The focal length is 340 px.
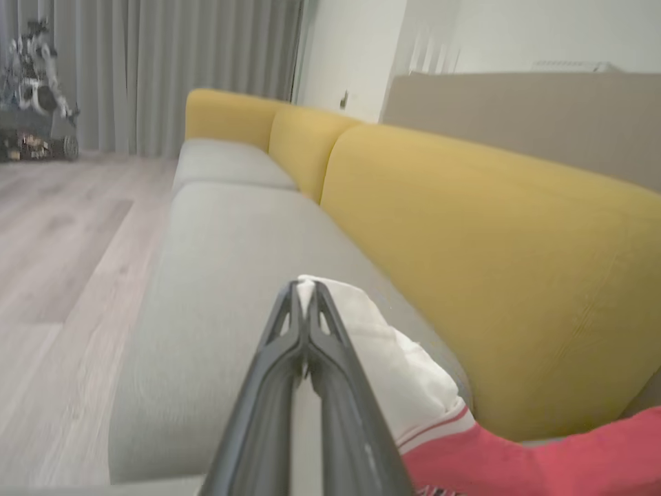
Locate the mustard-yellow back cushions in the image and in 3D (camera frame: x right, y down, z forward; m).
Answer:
(502,261), at (0.300, 0.024, 0.611)

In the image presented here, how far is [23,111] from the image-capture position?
7.419 ft

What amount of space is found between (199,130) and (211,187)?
1.52 meters

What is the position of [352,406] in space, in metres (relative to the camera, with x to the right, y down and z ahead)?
(0.004, 0.030, 0.064)

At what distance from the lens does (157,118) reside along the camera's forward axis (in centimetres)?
307.5

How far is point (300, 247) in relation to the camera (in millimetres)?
850

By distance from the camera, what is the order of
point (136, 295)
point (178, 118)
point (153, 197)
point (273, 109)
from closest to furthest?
point (136, 295) → point (153, 197) → point (273, 109) → point (178, 118)

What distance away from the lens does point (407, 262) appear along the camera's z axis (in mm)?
859

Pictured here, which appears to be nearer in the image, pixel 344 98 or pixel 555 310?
pixel 555 310

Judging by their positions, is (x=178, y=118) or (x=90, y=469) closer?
(x=90, y=469)

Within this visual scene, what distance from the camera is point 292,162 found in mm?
1892

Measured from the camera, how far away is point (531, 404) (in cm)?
56.0

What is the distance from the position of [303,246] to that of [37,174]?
2304 mm

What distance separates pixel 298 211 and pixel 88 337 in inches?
29.52

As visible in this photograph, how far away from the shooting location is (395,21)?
1.64 meters

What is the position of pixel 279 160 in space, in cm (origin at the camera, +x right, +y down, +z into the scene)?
(-33.0, -56.9, 218.0)

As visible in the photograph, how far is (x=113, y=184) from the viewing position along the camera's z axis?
7.086 ft

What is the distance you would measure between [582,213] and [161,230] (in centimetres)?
169.2
